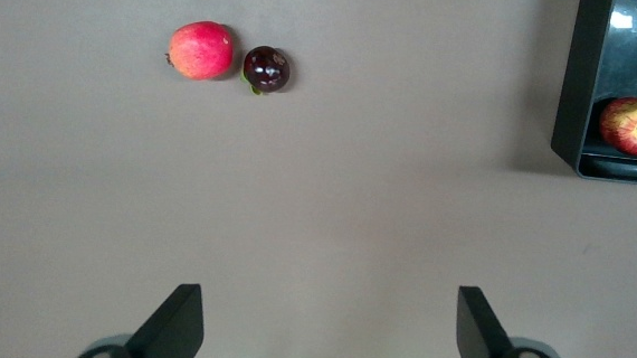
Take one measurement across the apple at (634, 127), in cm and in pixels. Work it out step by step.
True span ≈ 7.2 cm
Edge pixels: (634, 97), (634, 154)
Span in pixels = 154 - 97 = 57 px
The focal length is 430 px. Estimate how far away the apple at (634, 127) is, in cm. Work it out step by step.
Depth = focal length · true span / span in pixels = 430 · 7.2 / 57 = 54.3 cm
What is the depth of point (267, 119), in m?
0.616
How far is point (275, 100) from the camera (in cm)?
61.0
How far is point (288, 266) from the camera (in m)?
0.667
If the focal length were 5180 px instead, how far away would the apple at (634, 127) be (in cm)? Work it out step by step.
Depth = focal length · true span / span in pixels = 5180 · 7.2 / 57 = 654.3 cm
